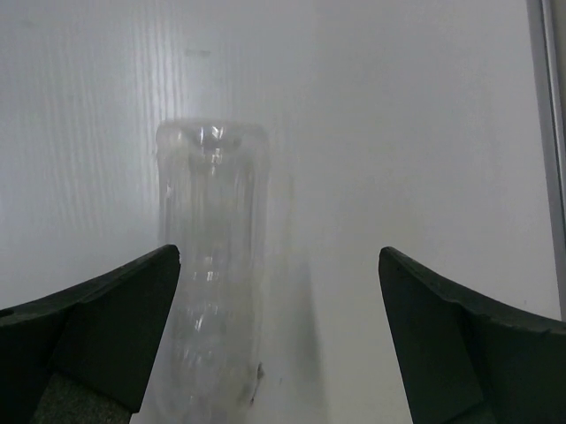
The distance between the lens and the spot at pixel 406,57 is thirty centimetres.
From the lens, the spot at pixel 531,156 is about thirty-four centimetres away.
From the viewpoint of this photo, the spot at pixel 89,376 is nine centimetres away.
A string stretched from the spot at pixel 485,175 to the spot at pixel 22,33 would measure thirty-seven centimetres.
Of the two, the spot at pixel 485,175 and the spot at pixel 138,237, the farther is the spot at pixel 485,175.
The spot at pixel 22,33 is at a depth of twenty-one centimetres.
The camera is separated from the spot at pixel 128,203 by twenty-three centimetres.
